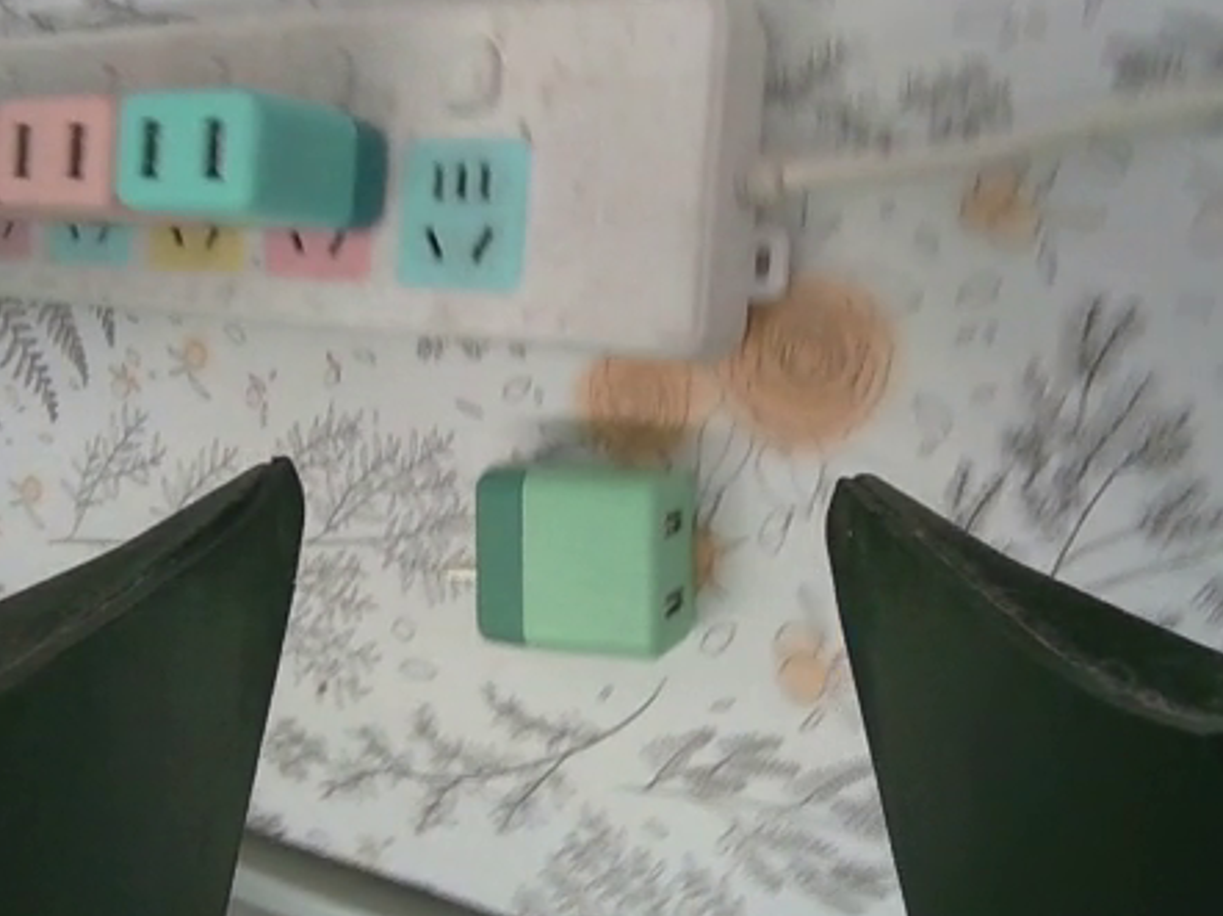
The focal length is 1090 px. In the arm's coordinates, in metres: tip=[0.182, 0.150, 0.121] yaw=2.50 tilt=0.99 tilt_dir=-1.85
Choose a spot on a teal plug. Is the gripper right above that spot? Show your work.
Teal plug: at (585, 546)
Spot straight below the gripper: (794, 453)
Offset right in the picture ~ -0.039 m
Offset up in the picture ~ -0.021 m
Picture right, in the arm's axes = (cos(yaw), sin(yaw)) = (cos(2.50), sin(2.50)) = (-0.801, 0.598)
Picture up, in the arm's axes = (-sin(yaw), cos(yaw)) = (-0.598, -0.801)
Move = offset right * picture right + offset up * picture up = -0.039 * (-0.801, 0.598) + (-0.021) * (-0.598, -0.801) = (0.044, -0.007) m
New position = tip + move = (0.182, 0.150) + (0.044, -0.007) = (0.226, 0.143) m
Distance to move = sqrt(0.044**2 + (-0.007)**2) = 0.045 m
Lined up (within 0.02 m)? 0.045 >= 0.02, so no
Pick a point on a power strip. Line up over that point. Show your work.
Power strip: at (629, 84)
Spot straight below the gripper: (794, 453)
Offset right in the picture ~ -0.026 m
Offset up in the picture ~ 0.078 m
Picture right, in the arm's axes = (cos(yaw), sin(yaw)) = (cos(2.50), sin(2.50)) = (-0.801, 0.598)
Picture up, in the arm's axes = (-sin(yaw), cos(yaw)) = (-0.598, -0.801)
Move = offset right * picture right + offset up * picture up = -0.026 * (-0.801, 0.598) + 0.078 * (-0.598, -0.801) = (-0.026, -0.078) m
New position = tip + move = (0.182, 0.150) + (-0.026, -0.078) = (0.156, 0.072) m
Distance to move = sqrt((-0.026)**2 + (-0.078)**2) = 0.082 m
Already lined up (within 0.02 m)? 0.082 >= 0.02, so no
